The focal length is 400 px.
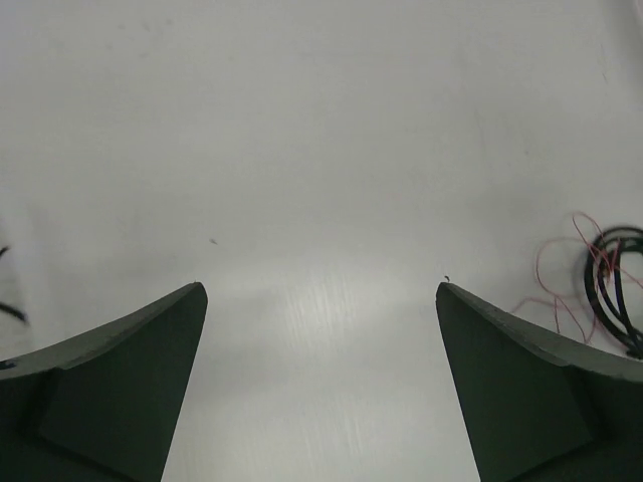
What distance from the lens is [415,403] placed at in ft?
1.19

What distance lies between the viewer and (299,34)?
38.8 cm

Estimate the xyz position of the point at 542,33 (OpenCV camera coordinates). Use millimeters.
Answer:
(295, -279, 470)

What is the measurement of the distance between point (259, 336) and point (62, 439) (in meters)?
0.27

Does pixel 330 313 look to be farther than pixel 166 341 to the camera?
Yes

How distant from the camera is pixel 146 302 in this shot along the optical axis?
1.050 feet

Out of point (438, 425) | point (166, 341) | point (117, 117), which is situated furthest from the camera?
point (438, 425)

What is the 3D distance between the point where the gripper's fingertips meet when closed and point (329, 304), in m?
0.21

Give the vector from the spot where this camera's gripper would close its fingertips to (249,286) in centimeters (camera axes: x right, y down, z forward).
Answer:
(-5.0, 1.1, 19.2)

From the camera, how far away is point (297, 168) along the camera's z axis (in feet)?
1.20

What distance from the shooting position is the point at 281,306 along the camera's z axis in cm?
34.5

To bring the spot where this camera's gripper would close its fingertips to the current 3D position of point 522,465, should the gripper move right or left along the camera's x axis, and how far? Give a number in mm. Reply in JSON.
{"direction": "right", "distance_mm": 49}

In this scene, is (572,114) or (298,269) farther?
(572,114)

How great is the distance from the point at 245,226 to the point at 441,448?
10.94 inches

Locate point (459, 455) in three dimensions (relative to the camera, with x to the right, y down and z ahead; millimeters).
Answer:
(146, 192, 367)

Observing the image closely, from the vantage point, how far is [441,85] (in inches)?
16.54

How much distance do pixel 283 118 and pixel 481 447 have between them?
33.0cm

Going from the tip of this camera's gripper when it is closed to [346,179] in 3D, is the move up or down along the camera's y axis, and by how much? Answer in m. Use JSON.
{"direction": "up", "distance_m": 0.090}

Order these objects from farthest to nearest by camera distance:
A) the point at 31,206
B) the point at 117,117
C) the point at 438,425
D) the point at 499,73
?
1. the point at 499,73
2. the point at 438,425
3. the point at 117,117
4. the point at 31,206

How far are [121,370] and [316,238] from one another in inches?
11.00

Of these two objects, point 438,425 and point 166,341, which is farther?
point 438,425

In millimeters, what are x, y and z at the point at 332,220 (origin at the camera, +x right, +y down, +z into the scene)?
(21, -32, 367)

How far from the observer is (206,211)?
1.121 ft

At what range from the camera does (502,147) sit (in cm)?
42.9

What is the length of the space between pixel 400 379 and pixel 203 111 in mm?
307

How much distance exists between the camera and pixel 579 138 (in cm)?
46.0
